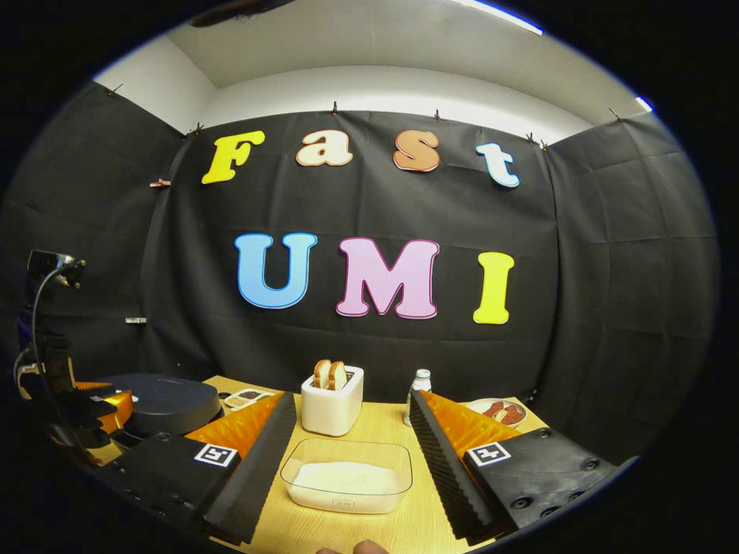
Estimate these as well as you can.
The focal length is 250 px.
Distance (pixel (x=487, y=235), pixel (x=285, y=282)) (centimeters) = 82.4
depth at pixel (x=428, y=246) (centimeters) = 90.0
distance between pixel (x=158, y=358) and pixel (x=428, y=246) (centimeters) = 127.6
pixel (x=285, y=282) depth (from camera) (centimeters) = 87.9
viewer distance to pixel (x=352, y=328) (centimeters) = 86.5
real distance pixel (x=237, y=156) to pixel (x=169, y=162) (centimeters) = 37.6
